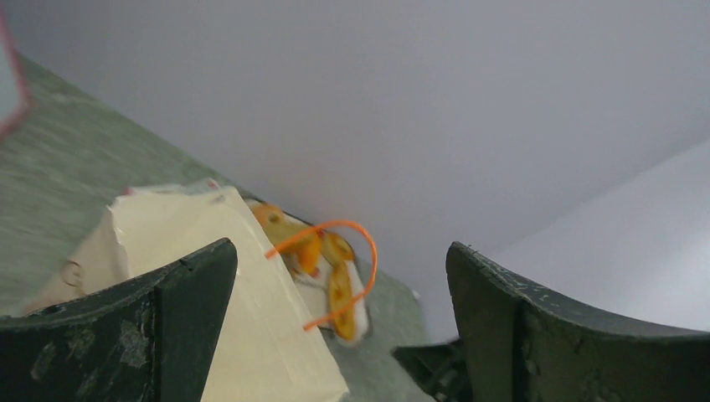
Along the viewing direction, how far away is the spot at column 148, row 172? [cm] It's 60.7 centimetres away.
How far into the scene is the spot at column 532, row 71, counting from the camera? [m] I'd say 0.661 metres.
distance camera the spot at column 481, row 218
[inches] It's about 37.1 inches away.
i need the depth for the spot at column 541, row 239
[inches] Depth: 38.4 inches.
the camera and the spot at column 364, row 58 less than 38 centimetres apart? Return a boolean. false
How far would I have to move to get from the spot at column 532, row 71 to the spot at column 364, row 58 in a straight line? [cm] Roughly 31.3 centimetres.
